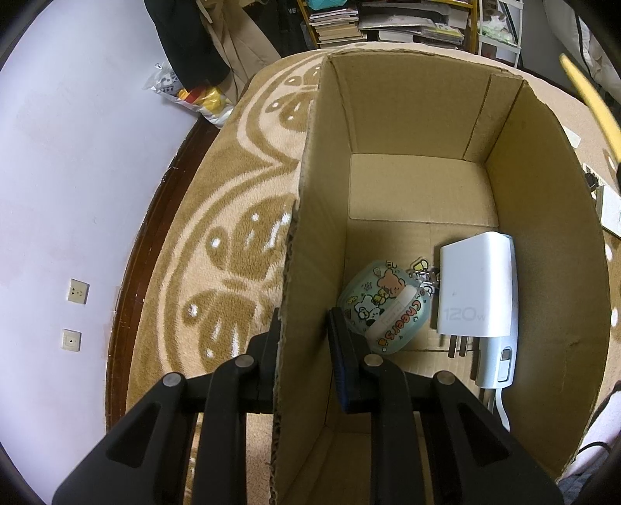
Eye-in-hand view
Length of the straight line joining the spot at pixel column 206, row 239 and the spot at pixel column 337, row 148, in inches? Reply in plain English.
The straight-line distance between the spot at pixel column 206, row 239 and the spot at pixel column 337, row 148 is 7.0 inches.
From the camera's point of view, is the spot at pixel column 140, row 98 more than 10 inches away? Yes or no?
Yes
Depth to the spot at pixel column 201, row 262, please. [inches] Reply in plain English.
From the lens, the spot at pixel column 201, row 262 is about 9.5 inches away.
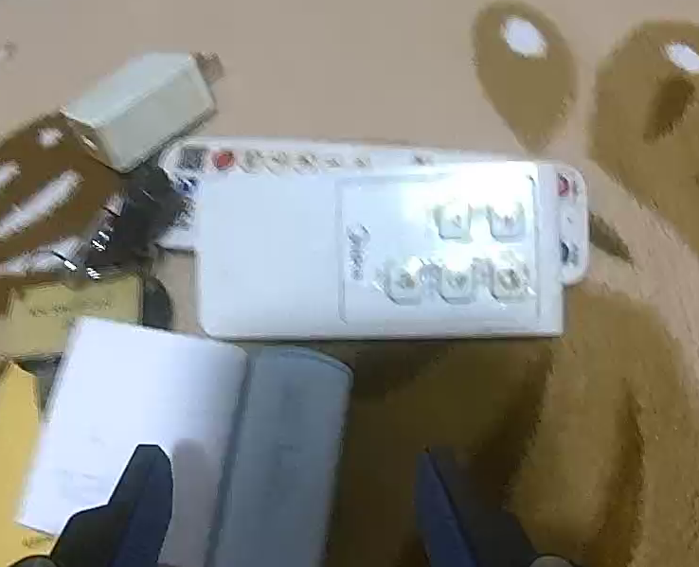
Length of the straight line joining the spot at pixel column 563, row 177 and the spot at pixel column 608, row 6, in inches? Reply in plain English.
The straight-line distance between the spot at pixel column 563, row 177 and the spot at pixel column 608, row 6 is 5.4 inches.
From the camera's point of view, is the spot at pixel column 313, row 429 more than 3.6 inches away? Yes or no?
Yes
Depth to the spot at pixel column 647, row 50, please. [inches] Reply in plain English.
From the lens, the spot at pixel column 647, row 50 is about 8.9 inches away.
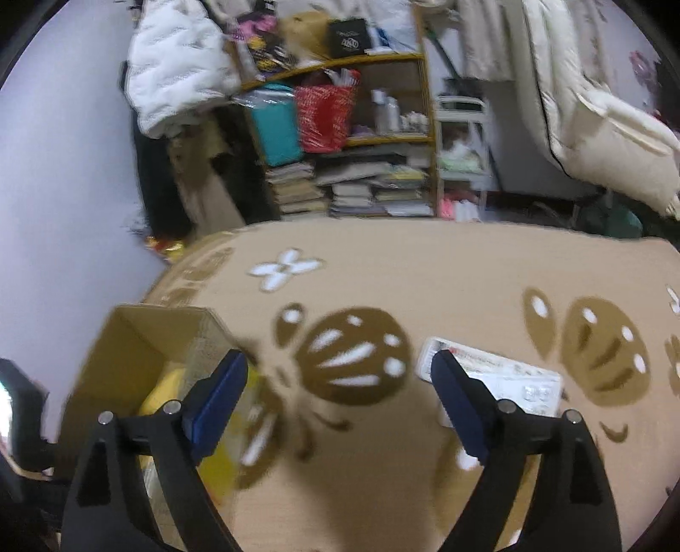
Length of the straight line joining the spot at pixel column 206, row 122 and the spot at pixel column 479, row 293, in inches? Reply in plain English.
The straight-line distance between the spot at pixel column 206, row 122 and the spot at pixel column 479, row 293 is 43.0 inches.
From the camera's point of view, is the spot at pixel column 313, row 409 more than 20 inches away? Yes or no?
No
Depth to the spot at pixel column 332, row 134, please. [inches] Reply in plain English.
From the lens, the spot at pixel column 332, row 134 is about 31.6 inches away.
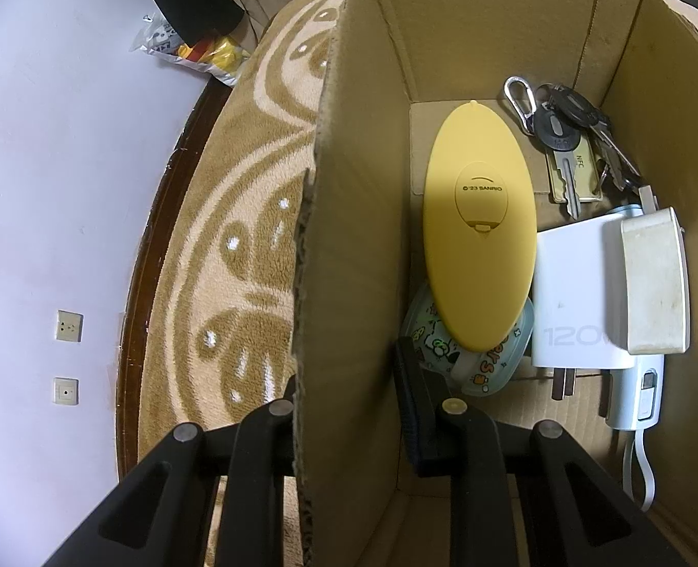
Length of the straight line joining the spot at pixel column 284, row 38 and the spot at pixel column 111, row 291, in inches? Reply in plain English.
The straight-line distance between the spot at pixel column 284, row 38 and the spot at pixel column 111, row 291 is 35.5 inches.
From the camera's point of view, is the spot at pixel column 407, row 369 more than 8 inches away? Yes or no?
No
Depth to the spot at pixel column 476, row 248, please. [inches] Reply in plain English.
From the lens, the spot at pixel column 476, row 248 is about 4.9 inches away.
